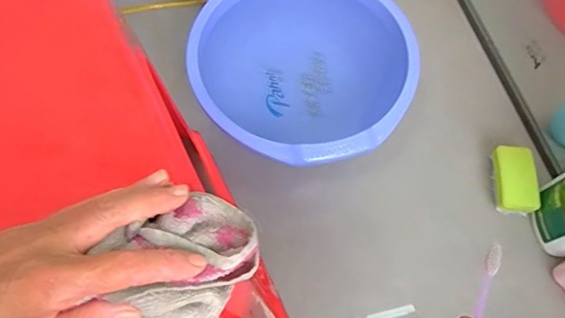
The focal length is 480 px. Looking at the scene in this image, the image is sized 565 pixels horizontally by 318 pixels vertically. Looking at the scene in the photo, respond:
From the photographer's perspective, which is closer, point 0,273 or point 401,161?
point 0,273

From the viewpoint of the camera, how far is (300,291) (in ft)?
2.60

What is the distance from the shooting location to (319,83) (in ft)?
2.74

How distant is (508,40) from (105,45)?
81.5 centimetres

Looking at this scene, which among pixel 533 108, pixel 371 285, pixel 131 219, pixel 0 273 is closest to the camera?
pixel 0 273

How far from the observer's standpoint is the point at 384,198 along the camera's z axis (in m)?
0.82

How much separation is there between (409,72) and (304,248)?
334 mm

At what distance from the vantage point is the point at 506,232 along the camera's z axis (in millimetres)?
777

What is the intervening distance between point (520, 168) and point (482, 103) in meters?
0.14

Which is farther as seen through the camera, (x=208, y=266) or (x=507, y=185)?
(x=507, y=185)

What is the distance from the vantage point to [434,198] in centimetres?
80.9

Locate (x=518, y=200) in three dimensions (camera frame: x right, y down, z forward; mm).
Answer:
(366, 64, 772)

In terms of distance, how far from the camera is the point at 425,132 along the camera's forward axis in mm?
852

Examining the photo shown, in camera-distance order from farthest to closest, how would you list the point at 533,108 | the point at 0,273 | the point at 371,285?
the point at 533,108, the point at 371,285, the point at 0,273

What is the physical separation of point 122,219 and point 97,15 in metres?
0.19

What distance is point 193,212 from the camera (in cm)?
28.7

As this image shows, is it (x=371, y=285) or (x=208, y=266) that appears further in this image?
(x=371, y=285)

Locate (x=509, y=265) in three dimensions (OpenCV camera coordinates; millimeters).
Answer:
(350, 164, 771)

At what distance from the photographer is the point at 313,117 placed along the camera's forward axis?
802 millimetres

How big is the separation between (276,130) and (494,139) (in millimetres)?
373

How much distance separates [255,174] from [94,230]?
0.60 meters

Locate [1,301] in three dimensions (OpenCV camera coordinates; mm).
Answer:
(-132, 67, 219)

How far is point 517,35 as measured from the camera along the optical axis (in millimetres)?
932
